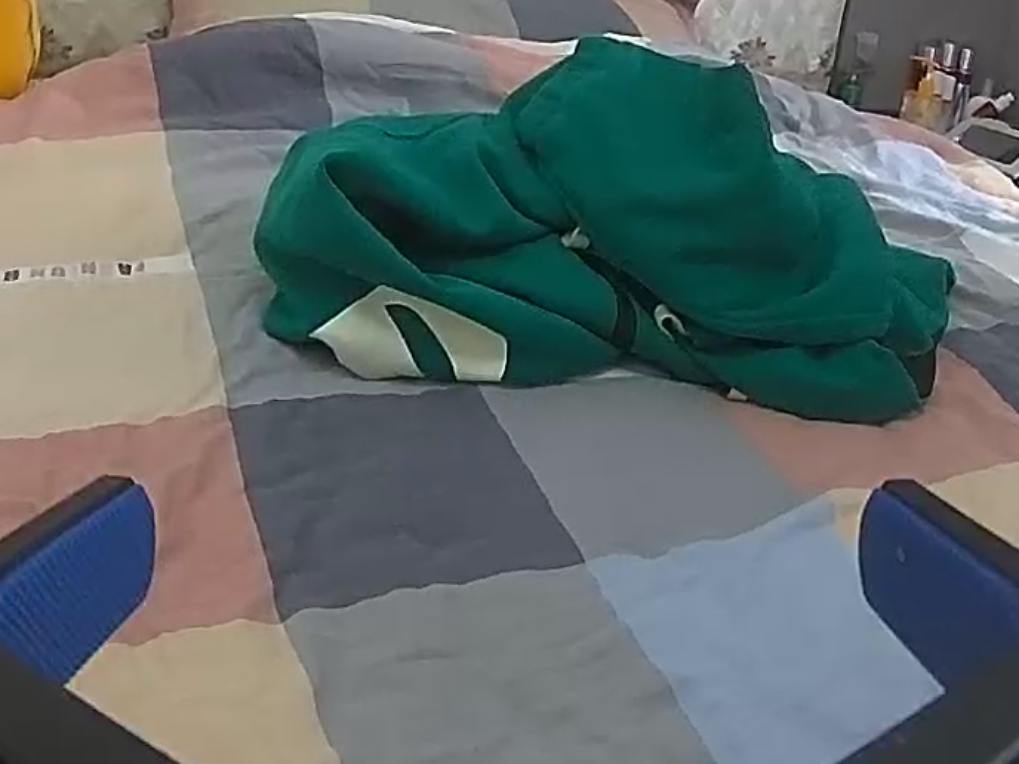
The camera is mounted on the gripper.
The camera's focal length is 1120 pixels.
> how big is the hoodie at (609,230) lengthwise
Around 0.475 m, longest side.
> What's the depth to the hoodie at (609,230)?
Roughly 0.808 m.
